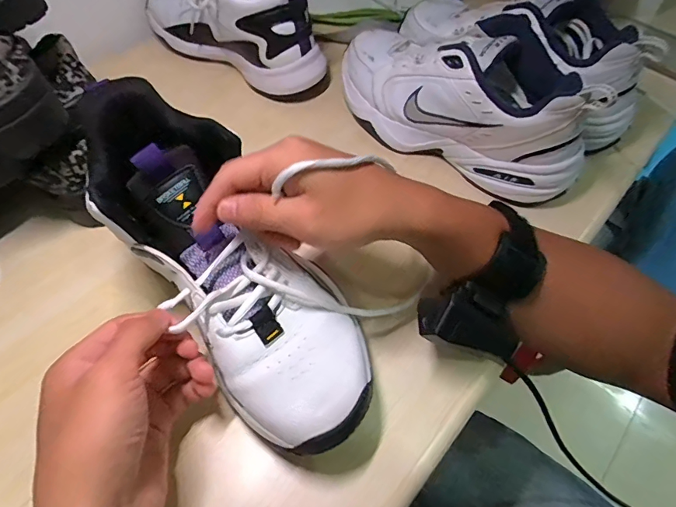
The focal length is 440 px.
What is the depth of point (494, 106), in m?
0.386
